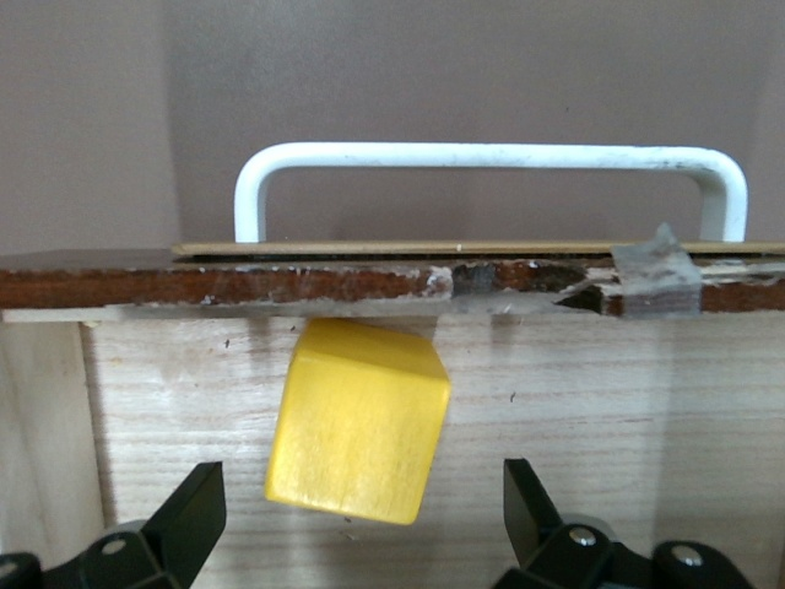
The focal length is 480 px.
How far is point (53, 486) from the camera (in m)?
0.164
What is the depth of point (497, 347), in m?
0.192
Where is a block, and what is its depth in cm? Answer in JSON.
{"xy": [358, 419], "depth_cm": 14.1}
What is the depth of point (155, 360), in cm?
18.3
